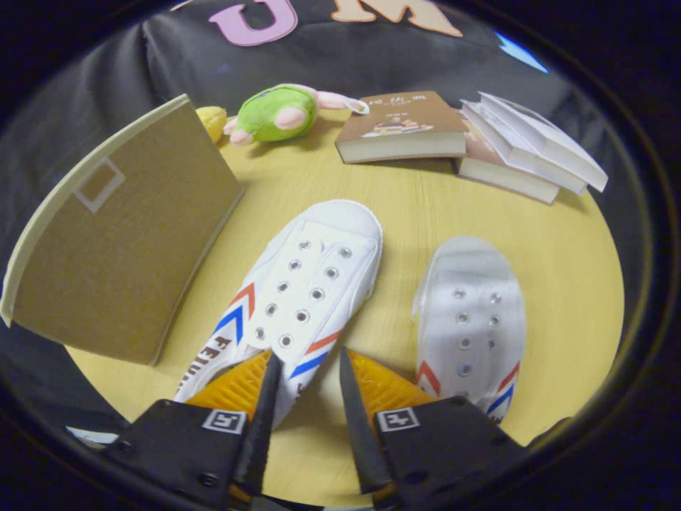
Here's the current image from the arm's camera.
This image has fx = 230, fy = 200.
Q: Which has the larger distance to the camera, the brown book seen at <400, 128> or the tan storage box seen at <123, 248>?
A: The brown book
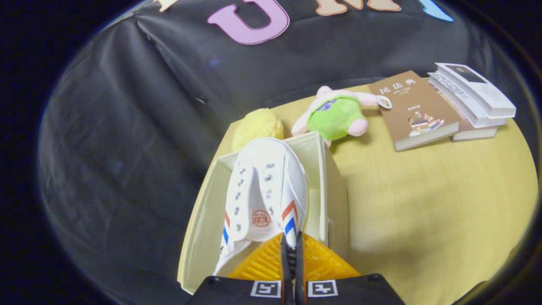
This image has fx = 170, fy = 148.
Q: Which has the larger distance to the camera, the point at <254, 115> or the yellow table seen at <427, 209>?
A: The point at <254, 115>
